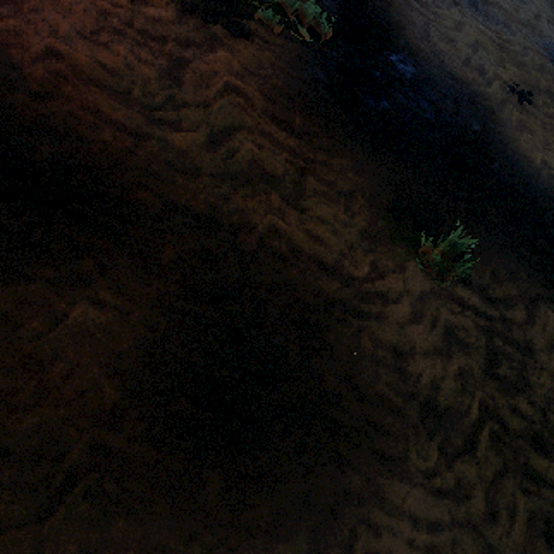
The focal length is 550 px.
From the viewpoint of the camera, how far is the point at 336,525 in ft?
9.85

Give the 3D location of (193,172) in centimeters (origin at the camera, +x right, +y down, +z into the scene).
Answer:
(-61, -73, 386)

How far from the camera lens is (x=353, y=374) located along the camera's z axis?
3.64m

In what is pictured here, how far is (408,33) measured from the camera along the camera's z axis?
678 cm

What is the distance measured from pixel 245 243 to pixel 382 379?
4.23ft

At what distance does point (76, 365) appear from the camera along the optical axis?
273 cm

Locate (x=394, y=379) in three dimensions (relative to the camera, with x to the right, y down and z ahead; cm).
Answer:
(77, 69, 378)

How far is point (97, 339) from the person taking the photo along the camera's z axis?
2.86m

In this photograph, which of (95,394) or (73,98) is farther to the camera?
(73,98)

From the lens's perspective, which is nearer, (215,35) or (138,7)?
(138,7)

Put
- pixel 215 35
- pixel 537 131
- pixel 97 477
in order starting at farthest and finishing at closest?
pixel 537 131 > pixel 215 35 > pixel 97 477

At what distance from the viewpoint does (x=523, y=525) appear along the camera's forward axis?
3724 mm

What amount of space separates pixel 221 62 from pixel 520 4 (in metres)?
7.48

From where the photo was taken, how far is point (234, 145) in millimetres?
4196

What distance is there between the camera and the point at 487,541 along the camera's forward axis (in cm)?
349

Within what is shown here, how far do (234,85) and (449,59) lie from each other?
3621 millimetres

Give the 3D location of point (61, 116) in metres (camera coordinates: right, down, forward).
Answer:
(-1.43, -1.05, 3.51)

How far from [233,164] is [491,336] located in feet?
8.14

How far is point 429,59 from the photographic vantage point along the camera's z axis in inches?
265

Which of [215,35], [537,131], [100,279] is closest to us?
[100,279]

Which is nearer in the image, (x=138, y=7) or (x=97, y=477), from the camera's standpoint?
(x=97, y=477)

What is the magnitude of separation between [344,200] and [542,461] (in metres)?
2.40

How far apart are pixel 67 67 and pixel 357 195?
241 cm
